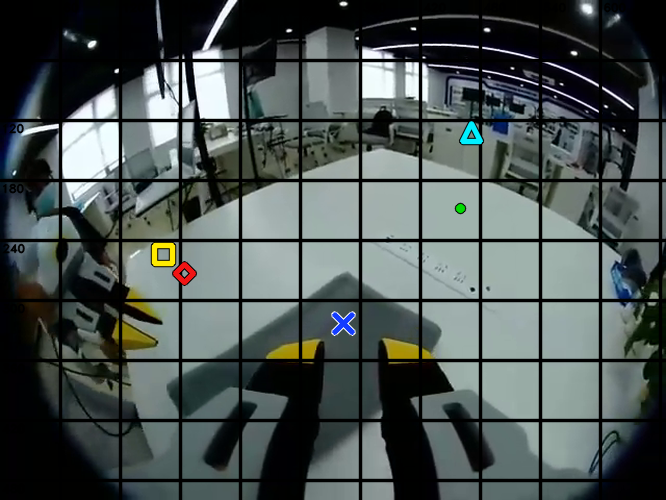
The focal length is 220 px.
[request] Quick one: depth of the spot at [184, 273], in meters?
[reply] approx. 0.400 m
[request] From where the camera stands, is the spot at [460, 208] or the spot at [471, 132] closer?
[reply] the spot at [460, 208]
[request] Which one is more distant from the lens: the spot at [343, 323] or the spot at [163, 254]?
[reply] the spot at [163, 254]
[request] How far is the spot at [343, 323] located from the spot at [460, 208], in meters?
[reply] approx. 0.460 m
